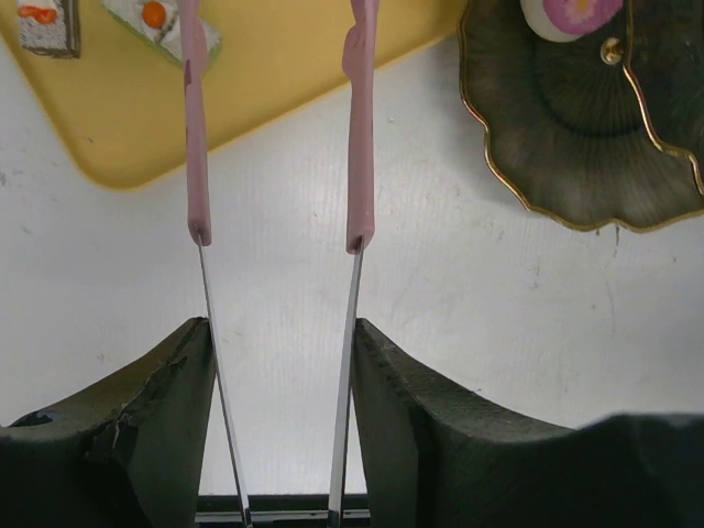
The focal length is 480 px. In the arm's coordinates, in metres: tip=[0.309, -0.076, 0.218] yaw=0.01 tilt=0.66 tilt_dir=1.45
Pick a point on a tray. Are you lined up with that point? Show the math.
Tray: at (110, 92)
Going straight down, the gripper lands at: (258, 234)
Error right in the image ≈ -0.095 m
Error up in the image ≈ 0.095 m
Image right, in the arm's axes = (cos(yaw), sin(yaw)) = (cos(0.01), sin(0.01)) = (1.000, 0.010)
Image up, in the arm's axes = (-sin(yaw), cos(yaw)) = (-0.010, 1.000)
Move = error right × image right + error up × image up = -0.095 × (1.000, 0.010) + 0.095 × (-0.010, 1.000) = (-0.096, 0.094) m
Goal = tip + move = (0.309, -0.076) + (-0.096, 0.094) = (0.213, 0.018) m
Length of the move = √((-0.096)² + 0.094²) = 0.134 m
Lined up (within 0.02 m)? 0.134 ≥ 0.02, so no
